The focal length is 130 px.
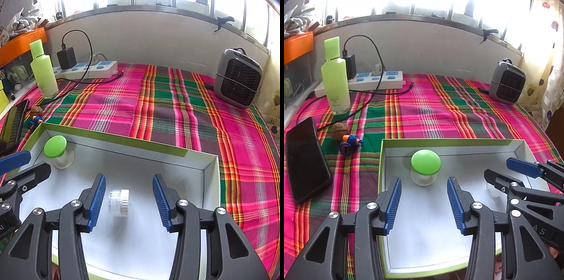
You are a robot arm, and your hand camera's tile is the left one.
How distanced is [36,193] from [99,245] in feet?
0.352

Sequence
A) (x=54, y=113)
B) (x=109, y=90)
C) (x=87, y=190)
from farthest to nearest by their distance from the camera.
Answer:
(x=109, y=90) → (x=54, y=113) → (x=87, y=190)

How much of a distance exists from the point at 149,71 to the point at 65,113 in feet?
0.850

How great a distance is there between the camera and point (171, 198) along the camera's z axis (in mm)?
84

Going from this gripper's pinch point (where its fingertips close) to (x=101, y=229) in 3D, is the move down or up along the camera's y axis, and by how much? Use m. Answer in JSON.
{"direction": "down", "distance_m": 0.052}

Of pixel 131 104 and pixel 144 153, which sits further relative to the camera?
pixel 131 104

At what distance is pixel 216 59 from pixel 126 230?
56.7cm

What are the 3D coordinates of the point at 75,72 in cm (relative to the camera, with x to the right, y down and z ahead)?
(-17.4, -19.0, 30.1)

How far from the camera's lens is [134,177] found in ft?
0.495

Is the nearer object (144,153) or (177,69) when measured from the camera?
(144,153)

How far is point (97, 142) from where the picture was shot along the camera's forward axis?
0.162 metres

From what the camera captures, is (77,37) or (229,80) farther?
(77,37)

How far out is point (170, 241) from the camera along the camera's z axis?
4.14 inches

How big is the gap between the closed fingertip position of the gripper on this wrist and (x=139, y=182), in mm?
23

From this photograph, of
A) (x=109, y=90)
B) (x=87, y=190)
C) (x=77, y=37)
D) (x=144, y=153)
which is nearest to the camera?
(x=87, y=190)

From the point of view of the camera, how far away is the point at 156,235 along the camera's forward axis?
0.110 metres

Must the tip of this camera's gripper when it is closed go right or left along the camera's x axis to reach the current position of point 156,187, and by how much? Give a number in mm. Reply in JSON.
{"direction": "right", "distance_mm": 25}

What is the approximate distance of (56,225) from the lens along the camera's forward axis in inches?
2.22

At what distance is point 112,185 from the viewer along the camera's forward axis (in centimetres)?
14.3

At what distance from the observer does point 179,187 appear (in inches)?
5.66

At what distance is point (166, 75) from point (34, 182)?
373mm

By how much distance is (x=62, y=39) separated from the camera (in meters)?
0.259

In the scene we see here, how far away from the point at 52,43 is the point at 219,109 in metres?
0.668

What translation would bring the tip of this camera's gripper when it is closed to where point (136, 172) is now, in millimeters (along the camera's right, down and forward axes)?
(7, -3, 27)

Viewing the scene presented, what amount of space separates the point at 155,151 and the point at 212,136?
4.47 inches

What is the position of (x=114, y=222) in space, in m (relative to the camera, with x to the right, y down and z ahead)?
(-0.025, 0.086, 0.117)

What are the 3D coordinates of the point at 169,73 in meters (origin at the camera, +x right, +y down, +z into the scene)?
(0.088, -0.193, 0.344)
